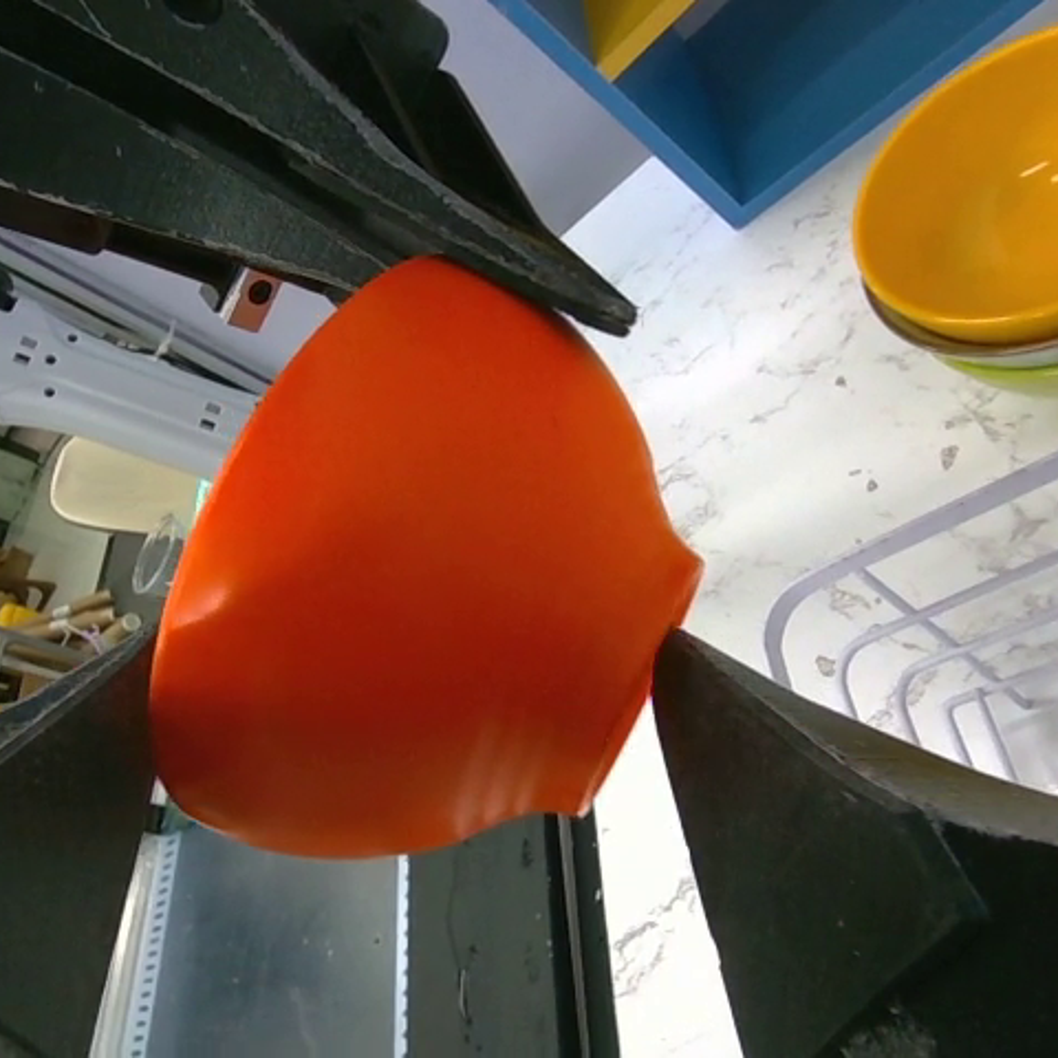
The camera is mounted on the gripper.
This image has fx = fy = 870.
> If the dish rack at (977,627) were picked up and set down at the orange bowl at (437,578), which way would it have moved across the image: left or right?
left
> Compared with the orange bowl at (437,578), is the dish rack at (977,627) farther from the camera or closer to it?
farther
> is a 3.7 cm opening between the fingers wide enough for the orange bowl at (437,578)? (yes/no)
no
